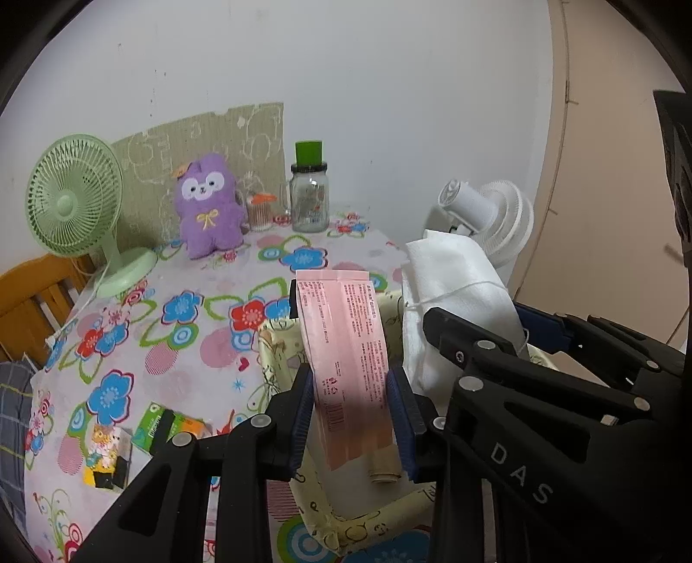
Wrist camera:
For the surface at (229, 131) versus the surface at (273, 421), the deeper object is the surface at (229, 131).
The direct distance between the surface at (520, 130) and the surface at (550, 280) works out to six hundred fifty-one millimetres.
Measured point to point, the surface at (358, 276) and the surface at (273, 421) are eighty millimetres apart.
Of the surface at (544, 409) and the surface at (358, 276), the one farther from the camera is the surface at (358, 276).
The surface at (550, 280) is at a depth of nine hundred twenty-eight millimetres.
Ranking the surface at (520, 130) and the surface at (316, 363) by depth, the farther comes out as the surface at (520, 130).
